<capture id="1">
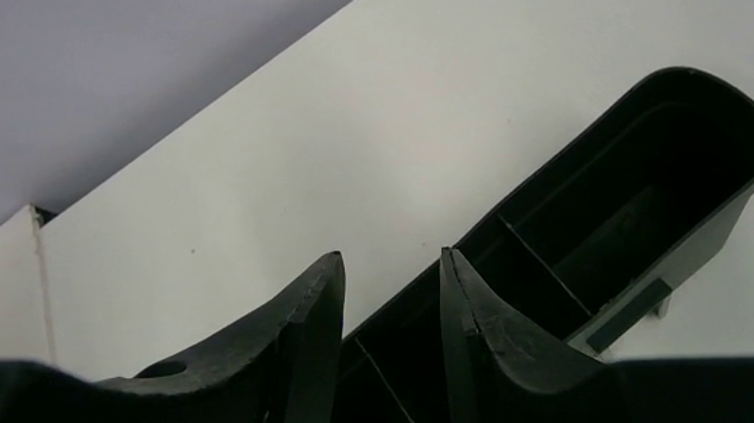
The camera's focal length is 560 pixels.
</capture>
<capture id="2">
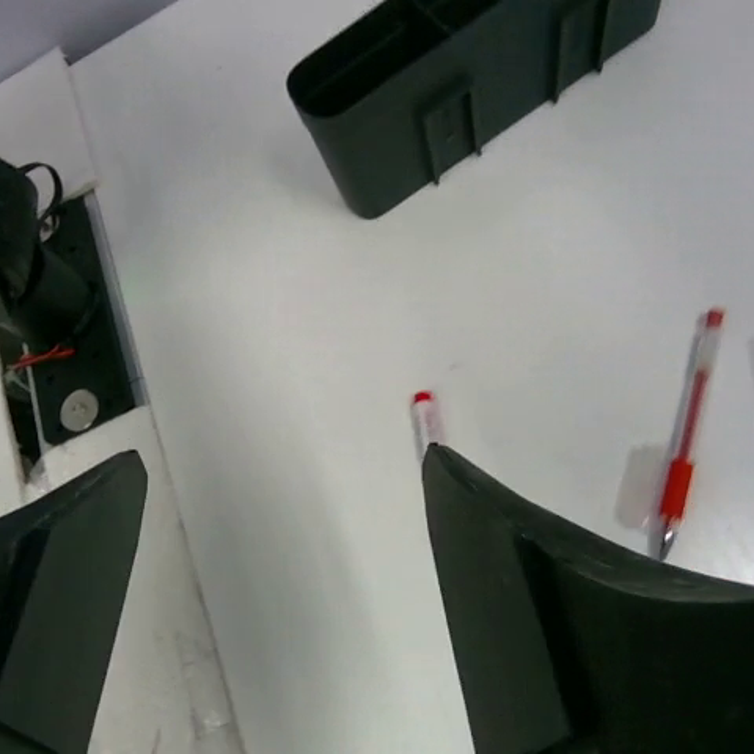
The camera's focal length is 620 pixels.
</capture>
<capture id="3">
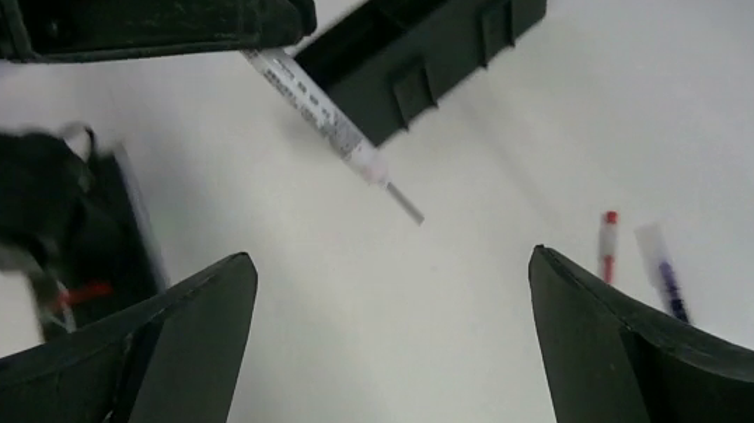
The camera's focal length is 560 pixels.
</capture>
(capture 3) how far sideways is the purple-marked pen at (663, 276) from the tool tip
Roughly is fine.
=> Right 181 mm
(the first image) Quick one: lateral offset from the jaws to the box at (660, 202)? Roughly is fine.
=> Right 126 mm
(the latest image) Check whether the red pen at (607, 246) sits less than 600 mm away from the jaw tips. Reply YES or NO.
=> YES
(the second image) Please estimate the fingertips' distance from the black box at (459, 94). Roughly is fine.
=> ~280 mm
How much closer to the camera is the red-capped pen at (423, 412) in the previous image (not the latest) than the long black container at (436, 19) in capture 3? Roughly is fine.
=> 52 mm
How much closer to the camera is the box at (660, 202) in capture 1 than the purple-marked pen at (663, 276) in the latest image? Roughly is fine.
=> 117 mm
